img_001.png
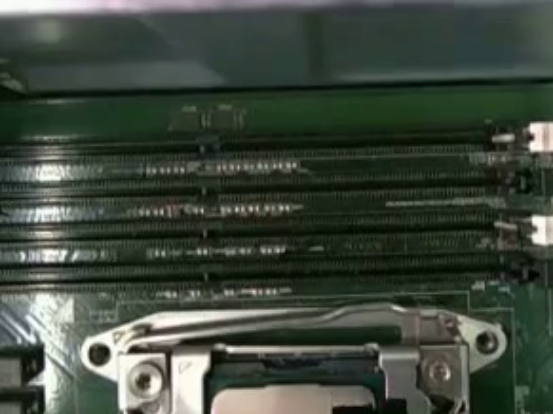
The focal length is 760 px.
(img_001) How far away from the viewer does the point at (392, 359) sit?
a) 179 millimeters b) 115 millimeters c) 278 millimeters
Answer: a) 179 millimeters
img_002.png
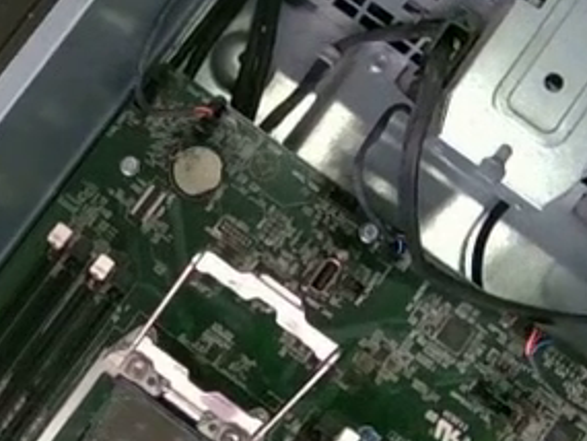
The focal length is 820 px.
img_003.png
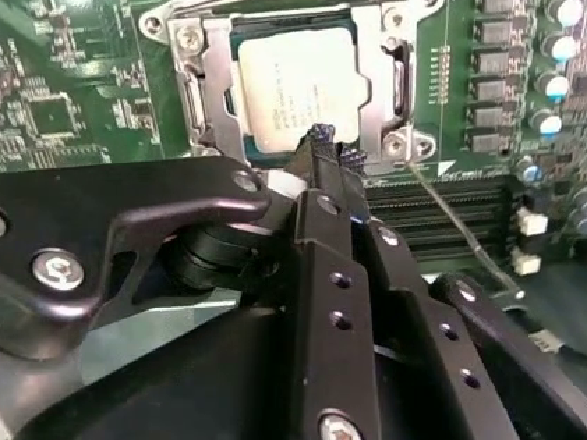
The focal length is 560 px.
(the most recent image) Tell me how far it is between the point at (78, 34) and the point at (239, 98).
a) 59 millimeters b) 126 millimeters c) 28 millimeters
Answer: a) 59 millimeters
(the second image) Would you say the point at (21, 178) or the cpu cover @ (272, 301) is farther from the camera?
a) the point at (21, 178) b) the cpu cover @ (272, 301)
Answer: b) the cpu cover @ (272, 301)
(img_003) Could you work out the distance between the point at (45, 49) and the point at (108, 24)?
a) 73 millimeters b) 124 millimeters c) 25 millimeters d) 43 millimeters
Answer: c) 25 millimeters
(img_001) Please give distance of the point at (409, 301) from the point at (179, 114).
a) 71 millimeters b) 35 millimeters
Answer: a) 71 millimeters
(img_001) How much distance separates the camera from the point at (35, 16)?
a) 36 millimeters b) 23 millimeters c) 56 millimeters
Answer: a) 36 millimeters
